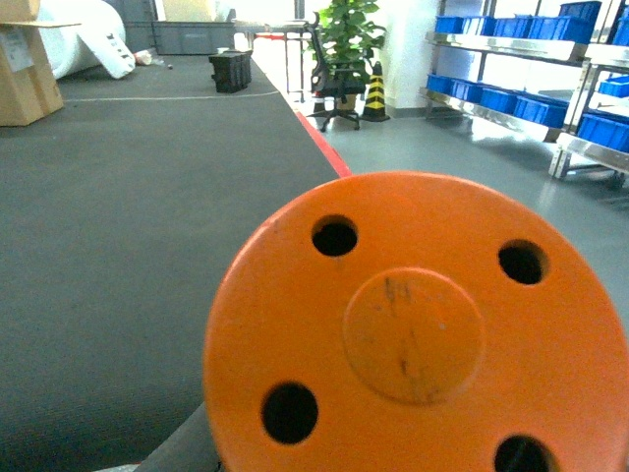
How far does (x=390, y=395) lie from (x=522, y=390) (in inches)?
0.85

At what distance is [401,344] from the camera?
0.220 ft

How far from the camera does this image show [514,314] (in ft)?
0.225

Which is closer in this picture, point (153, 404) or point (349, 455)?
point (349, 455)

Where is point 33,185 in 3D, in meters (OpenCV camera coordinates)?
(-0.543, -0.115, 0.740)

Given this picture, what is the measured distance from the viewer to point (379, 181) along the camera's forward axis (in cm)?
8.0

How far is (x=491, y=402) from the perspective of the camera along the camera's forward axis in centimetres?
6.4

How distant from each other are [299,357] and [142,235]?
0.574 m

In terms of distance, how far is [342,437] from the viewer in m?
0.064

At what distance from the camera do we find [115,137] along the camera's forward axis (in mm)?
1017

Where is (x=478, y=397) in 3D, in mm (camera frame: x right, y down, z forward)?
(26, 25, 64)

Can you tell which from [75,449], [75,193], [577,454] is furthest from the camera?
[75,193]

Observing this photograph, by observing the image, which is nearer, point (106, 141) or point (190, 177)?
point (190, 177)

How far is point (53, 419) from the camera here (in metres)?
0.330

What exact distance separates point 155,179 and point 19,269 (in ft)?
1.078

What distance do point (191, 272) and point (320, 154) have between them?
512 mm

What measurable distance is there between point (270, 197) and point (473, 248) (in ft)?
2.160

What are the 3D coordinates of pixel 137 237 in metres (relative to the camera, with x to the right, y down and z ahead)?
(-0.270, -0.012, 0.576)

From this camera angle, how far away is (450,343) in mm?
66

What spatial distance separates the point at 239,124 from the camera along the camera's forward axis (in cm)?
114.2

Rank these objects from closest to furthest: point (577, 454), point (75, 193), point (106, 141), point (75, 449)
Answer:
point (577, 454)
point (75, 449)
point (75, 193)
point (106, 141)

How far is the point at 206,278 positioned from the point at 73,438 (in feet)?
0.697

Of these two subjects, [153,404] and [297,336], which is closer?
[297,336]
